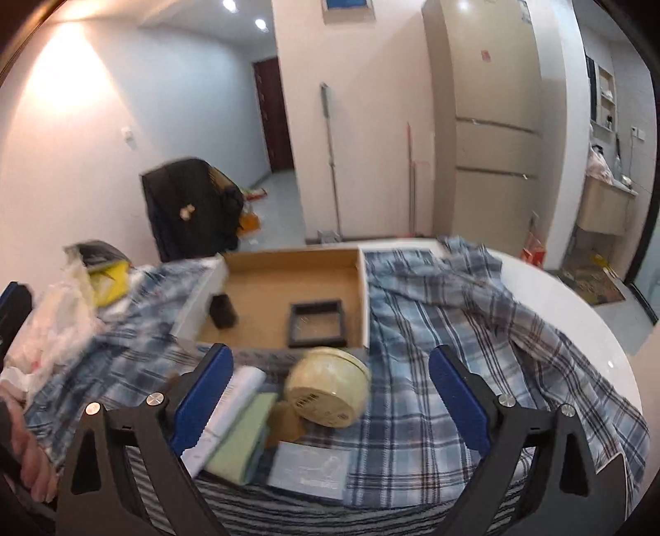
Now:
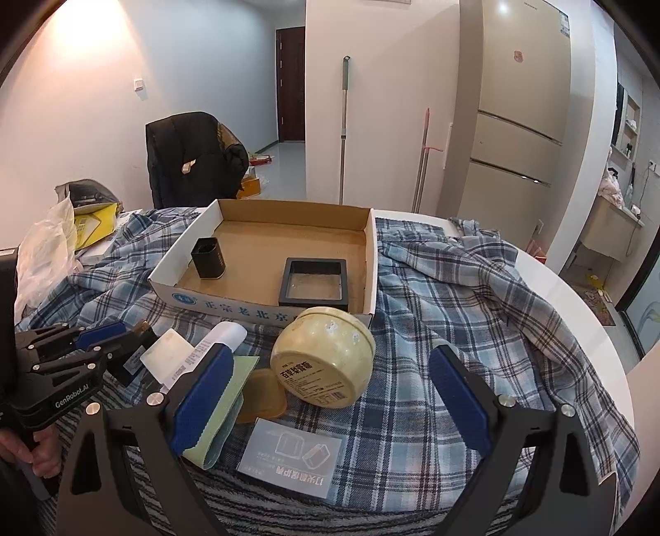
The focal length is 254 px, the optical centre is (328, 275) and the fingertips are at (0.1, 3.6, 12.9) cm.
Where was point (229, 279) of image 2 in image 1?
[242, 328]
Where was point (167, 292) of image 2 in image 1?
[190, 345]
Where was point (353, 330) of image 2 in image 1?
[348, 364]
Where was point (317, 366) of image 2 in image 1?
[322, 396]
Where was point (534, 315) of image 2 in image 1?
[518, 322]
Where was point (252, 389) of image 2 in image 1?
[274, 419]
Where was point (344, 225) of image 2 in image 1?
[338, 264]
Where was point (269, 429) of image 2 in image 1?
[292, 449]
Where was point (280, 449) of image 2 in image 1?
[301, 464]
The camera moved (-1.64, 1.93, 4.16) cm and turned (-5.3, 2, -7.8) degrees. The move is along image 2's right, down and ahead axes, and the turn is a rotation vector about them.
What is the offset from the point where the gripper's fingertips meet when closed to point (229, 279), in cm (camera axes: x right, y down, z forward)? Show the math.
Same point in image 1: (242, 328)
Lens distortion: too large to triangulate
Estimated depth ≈ 28.8 cm
Right of the camera ≈ -12.0 cm
Down from the camera ≈ 0.5 cm
Offset = (right, down, depth) - fingertips = (-12.0, 0.5, 28.8) - (0.1, 3.6, 12.9) = (-12.1, -3.1, 15.9) cm
Between the fingers? no
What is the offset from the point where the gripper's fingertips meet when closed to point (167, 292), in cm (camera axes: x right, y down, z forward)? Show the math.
Same point in image 1: (190, 345)
Lens distortion: too large to triangulate
Estimated depth ≈ 23.3 cm
Right of the camera ≈ -17.4 cm
Down from the camera ≈ 1.8 cm
Offset = (right, down, depth) - fingertips = (-17.4, 1.8, 23.3) - (0.1, 3.6, 12.9) = (-17.5, -1.8, 10.4) cm
Between the fingers? no
